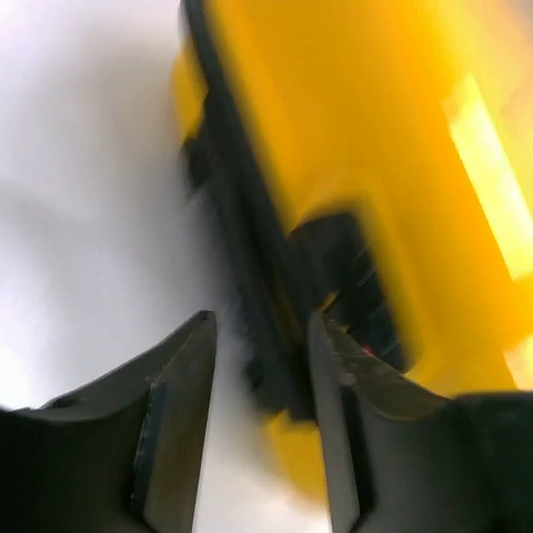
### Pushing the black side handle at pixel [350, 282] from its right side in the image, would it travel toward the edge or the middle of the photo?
the middle

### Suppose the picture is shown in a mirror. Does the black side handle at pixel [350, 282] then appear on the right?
no

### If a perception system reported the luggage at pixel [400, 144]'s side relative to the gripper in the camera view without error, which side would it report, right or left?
right

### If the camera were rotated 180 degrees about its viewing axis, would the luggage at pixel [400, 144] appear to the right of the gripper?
no

